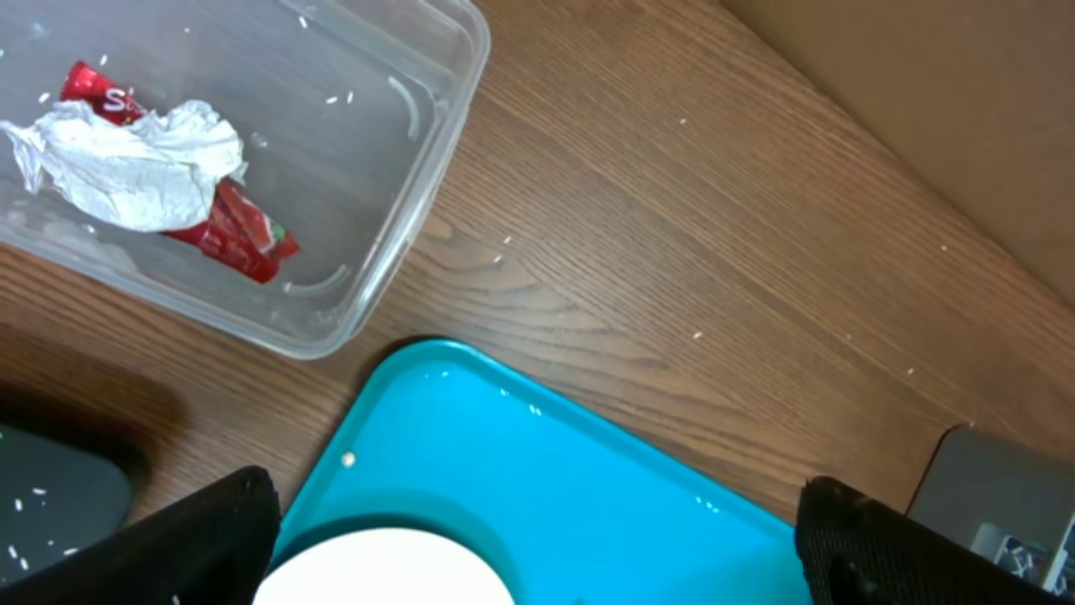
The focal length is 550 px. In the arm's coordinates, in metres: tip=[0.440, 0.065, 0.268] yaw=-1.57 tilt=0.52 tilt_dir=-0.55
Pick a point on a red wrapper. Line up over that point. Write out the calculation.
Red wrapper: pixel (244, 236)
Where the gripper would land: (418, 348)
Error right in the image ≈ -0.096 m
Error up in the image ≈ 0.066 m
Image right, in the arm's axes = (cos(yaw), sin(yaw)) = (cos(-1.57), sin(-1.57)) = (0.001, -1.000)
Image up, in the arm's axes = (-sin(yaw), cos(yaw)) = (1.000, 0.001)
Move = error right × image right + error up × image up = -0.096 × (0.001, -1.000) + 0.066 × (1.000, 0.001) = (0.066, 0.096) m
Goal = tip + move = (0.440, 0.065) + (0.066, 0.096) = (0.506, 0.161) m
Distance to move = √(0.066² + 0.096²) = 0.116 m
Lined up to begin with (within 0.02 m)? 0.116 ≥ 0.02, so no
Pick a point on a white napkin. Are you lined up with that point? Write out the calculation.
White napkin: pixel (145, 160)
Where the gripper would land: (418, 348)
Error right in the image ≈ -0.135 m
Error up in the image ≈ 0.099 m
Image right, in the arm's axes = (cos(yaw), sin(yaw)) = (cos(-1.57), sin(-1.57)) = (0.001, -1.000)
Image up, in the arm's axes = (-sin(yaw), cos(yaw)) = (1.000, 0.001)
Move = error right × image right + error up × image up = -0.135 × (0.001, -1.000) + 0.099 × (1.000, 0.001) = (0.099, 0.135) m
Goal = tip + move = (0.440, 0.065) + (0.099, 0.135) = (0.539, 0.200) m
Distance to move = √(0.099² + 0.135²) = 0.167 m
Lined up (within 0.02 m)? 0.167 ≥ 0.02, so no
